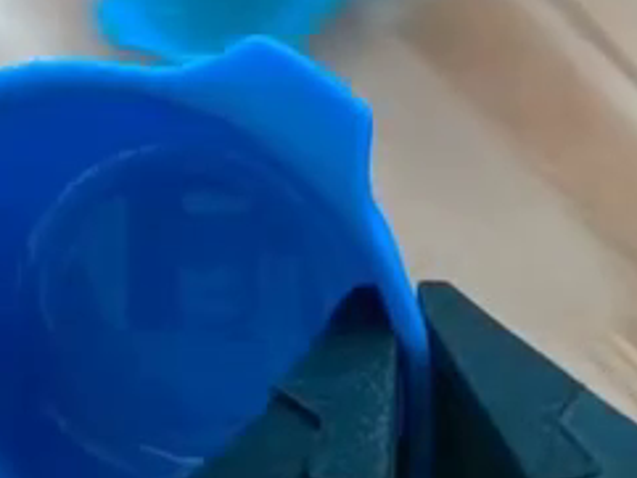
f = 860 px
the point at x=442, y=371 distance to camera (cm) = 9
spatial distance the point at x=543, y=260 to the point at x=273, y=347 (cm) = 16
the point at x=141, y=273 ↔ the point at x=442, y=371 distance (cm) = 6
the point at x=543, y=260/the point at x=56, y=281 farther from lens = point at x=543, y=260
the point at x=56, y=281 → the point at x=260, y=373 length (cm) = 3
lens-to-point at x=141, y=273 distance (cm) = 13
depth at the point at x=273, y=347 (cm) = 13
